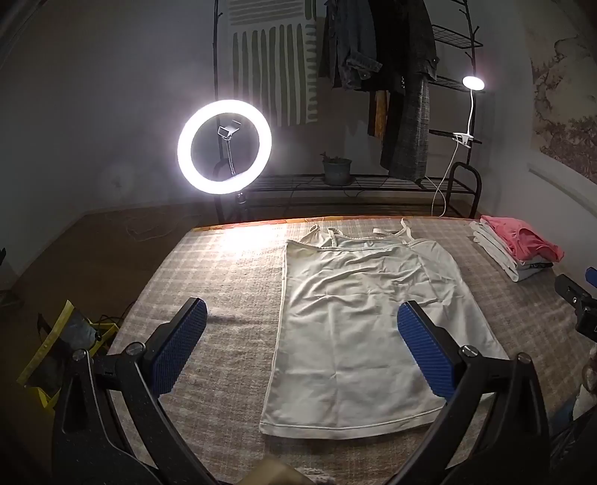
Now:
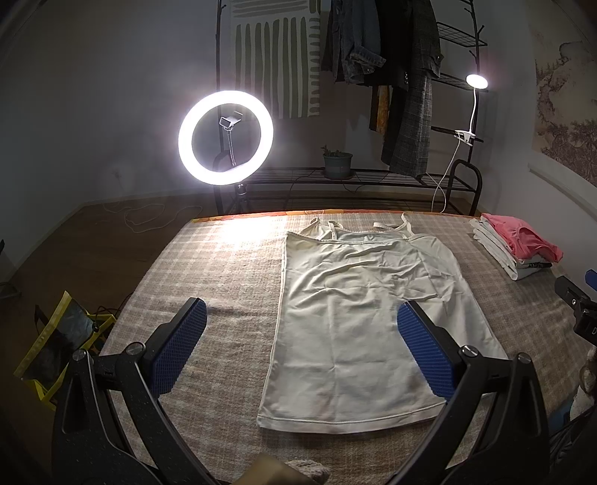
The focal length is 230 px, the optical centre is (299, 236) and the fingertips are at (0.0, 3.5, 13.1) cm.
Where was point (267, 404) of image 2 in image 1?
[269, 411]
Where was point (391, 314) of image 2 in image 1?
[392, 320]
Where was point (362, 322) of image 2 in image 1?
[363, 328]
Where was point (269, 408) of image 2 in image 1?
[272, 415]
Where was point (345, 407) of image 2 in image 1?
[347, 413]
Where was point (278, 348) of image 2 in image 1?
[279, 356]
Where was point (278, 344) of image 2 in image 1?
[280, 351]
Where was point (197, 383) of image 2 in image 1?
[200, 391]
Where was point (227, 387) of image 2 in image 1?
[230, 394]
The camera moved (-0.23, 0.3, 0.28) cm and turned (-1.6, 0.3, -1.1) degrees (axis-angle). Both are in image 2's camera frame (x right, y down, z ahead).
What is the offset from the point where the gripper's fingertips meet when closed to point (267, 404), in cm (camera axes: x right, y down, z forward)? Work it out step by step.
Match in image 1: (269, 411)
Lens distortion: too large to triangulate
Depth ~ 22.0 cm
Right of the camera ~ -3.9 cm
Down from the camera ~ 20.2 cm
Offset = (right, down, depth) - fingertips = (-3.9, 20.2, 22.0) - (0.0, 3.5, 13.1) = (-3.9, 16.7, 8.9) cm
If I closed now, would that point be between the fingertips? no
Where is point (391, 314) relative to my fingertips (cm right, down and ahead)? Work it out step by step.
Match in image 1: (392, 320)
Lens distortion: too large to triangulate
Depth ~ 32.4 cm
Right of the camera ~ 14.3 cm
Down from the camera ~ 12.2 cm
Offset = (right, down, depth) - fingertips = (14.3, 12.2, 32.4) - (0.0, 3.5, 13.1) = (14.3, 8.7, 19.3) cm
If I closed now, would that point be between the fingertips? no
